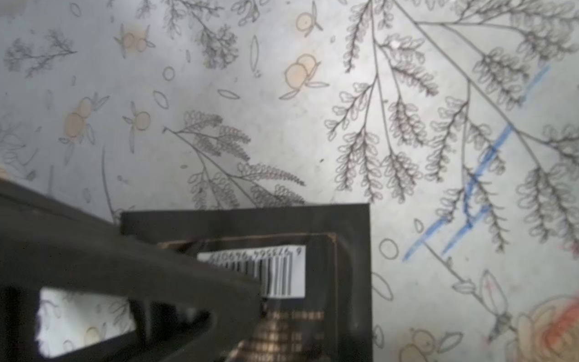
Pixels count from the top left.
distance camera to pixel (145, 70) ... 0.15 metres
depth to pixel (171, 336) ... 0.10 metres
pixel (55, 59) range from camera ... 0.18 metres
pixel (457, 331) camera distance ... 0.08 metres
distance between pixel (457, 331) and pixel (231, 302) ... 0.07 metres
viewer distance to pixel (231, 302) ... 0.09 metres
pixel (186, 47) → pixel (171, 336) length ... 0.11 metres
